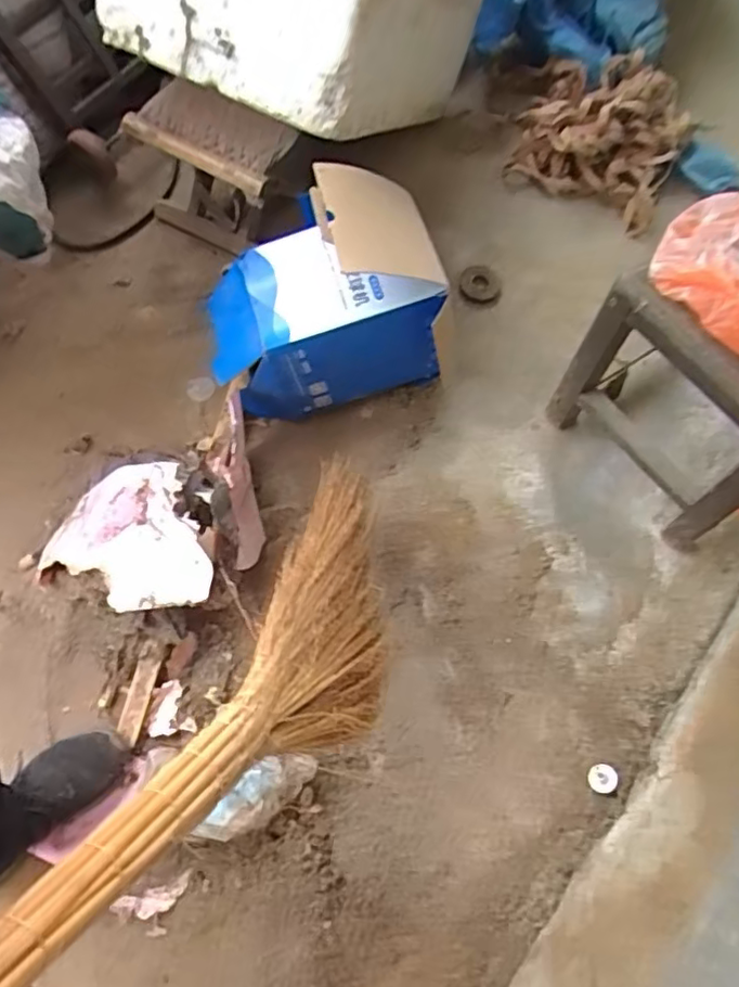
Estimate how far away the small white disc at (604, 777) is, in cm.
87.3
